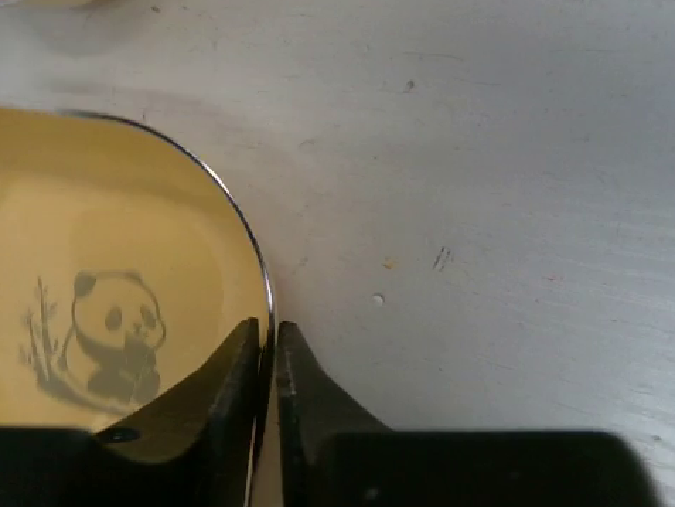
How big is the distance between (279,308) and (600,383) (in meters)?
0.083

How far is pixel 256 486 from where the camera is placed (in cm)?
16.2

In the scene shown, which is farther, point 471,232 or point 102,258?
point 102,258

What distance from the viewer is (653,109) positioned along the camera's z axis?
0.124m

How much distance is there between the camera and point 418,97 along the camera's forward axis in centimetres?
14.5

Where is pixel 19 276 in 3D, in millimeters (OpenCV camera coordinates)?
(-115, 8, 190)

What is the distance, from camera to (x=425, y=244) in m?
0.143

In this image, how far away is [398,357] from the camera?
145 millimetres

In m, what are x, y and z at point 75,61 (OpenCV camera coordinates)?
(-0.096, -0.070, 0.197)

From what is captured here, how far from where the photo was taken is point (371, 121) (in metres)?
0.150

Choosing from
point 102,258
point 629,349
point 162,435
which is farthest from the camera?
point 102,258

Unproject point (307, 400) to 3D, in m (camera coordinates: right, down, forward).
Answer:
(-0.005, 0.024, 0.092)

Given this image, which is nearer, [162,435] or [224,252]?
[162,435]

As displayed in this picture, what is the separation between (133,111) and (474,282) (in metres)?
0.126

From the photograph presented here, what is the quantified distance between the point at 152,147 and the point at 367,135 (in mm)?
64

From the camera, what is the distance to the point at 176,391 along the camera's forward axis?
0.093 m

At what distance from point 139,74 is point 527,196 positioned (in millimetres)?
130

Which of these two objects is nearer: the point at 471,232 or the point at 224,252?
the point at 471,232

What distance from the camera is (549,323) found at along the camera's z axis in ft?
0.428

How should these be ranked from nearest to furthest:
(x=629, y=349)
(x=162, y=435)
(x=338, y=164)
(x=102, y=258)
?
(x=162, y=435), (x=629, y=349), (x=338, y=164), (x=102, y=258)

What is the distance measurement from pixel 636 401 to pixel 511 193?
5.3 cm

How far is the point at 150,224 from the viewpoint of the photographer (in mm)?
171

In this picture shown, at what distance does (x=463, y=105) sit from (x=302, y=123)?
4.5 centimetres
